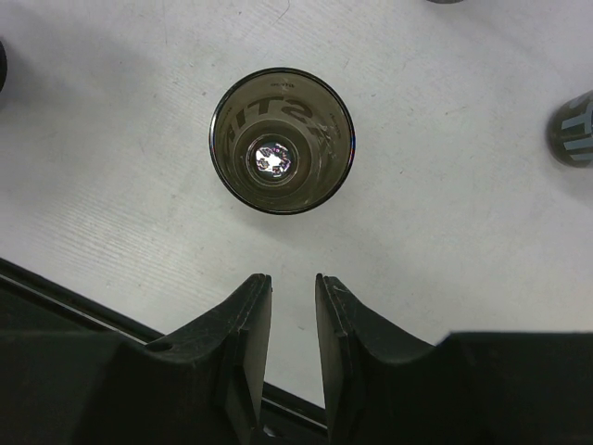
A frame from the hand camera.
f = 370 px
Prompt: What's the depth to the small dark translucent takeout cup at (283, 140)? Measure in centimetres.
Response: 30.8

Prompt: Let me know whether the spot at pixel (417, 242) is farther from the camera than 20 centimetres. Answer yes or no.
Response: Yes

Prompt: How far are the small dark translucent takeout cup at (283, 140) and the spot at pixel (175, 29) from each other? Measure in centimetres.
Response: 12.6

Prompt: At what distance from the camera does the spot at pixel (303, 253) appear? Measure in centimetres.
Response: 31.8

